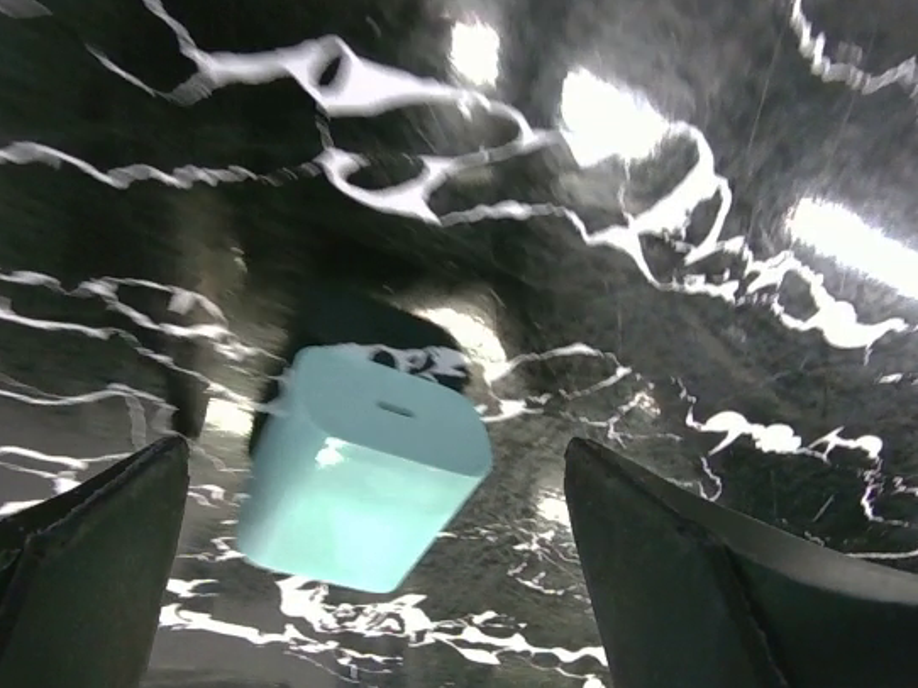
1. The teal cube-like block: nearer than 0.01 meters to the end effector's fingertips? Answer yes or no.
No
